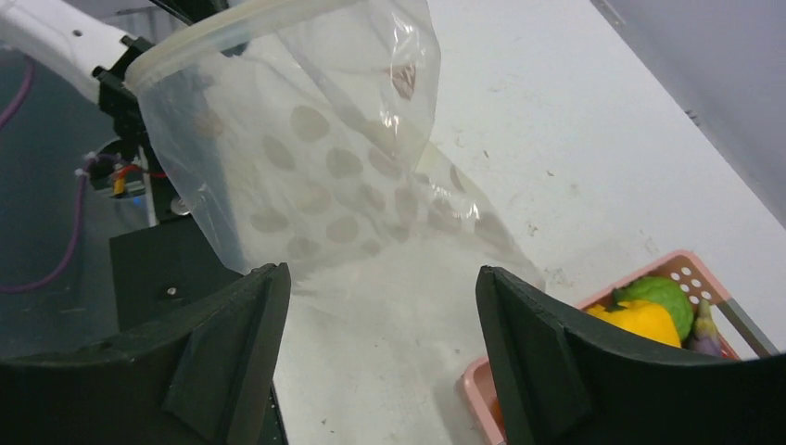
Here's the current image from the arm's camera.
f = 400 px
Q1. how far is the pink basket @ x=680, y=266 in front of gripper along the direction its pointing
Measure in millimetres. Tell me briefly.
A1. 157 mm in the pointing direction.

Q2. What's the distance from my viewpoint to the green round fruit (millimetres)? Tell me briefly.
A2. Somewhere near 415 mm.

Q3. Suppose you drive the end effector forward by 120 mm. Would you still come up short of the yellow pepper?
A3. no

